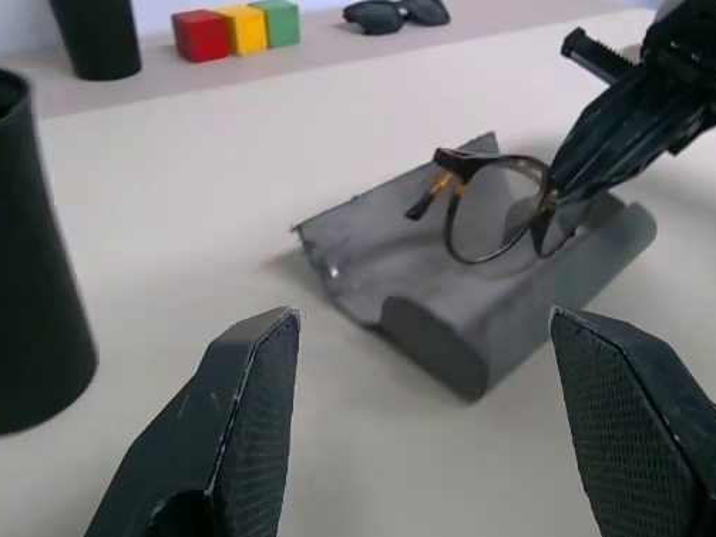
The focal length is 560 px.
please estimate depth for the spot at (701, 530)
Report lengths in cm. Roughly is fine. -> 6
please estimate depth for the spot at (90, 74)
Report lengths in cm. Roughly is fine. -> 53
please estimate depth for the spot at (459, 194)
Report lengths in cm. Roughly is fine. -> 29
